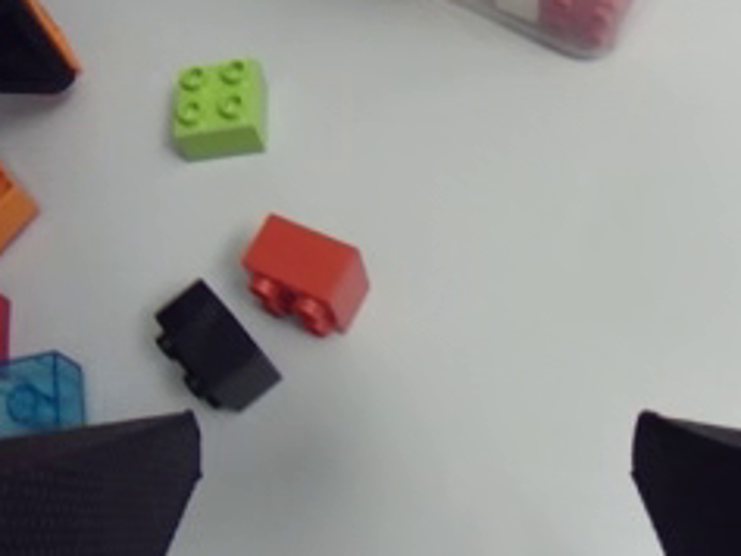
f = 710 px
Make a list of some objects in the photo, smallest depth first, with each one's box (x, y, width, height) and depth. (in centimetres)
- red toy brick: [241, 216, 128, 121], 20.6 cm
- green toy brick: [172, 59, 94, 100], 24.7 cm

